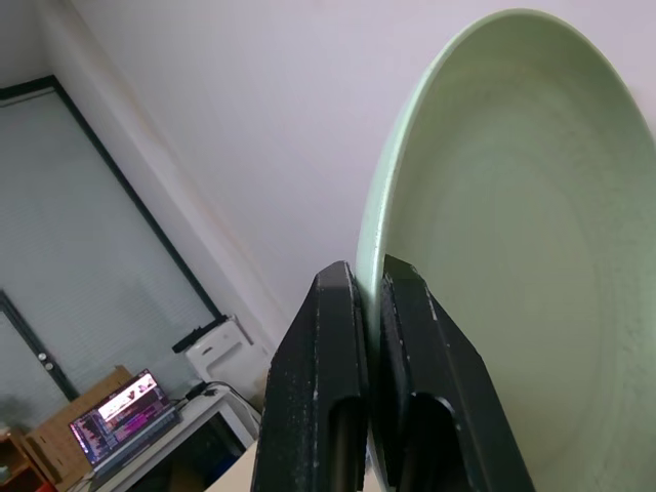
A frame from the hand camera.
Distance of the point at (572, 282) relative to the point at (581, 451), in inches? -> 2.5
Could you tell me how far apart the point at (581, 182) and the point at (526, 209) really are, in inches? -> 1.7
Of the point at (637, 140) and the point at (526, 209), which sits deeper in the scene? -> point at (637, 140)
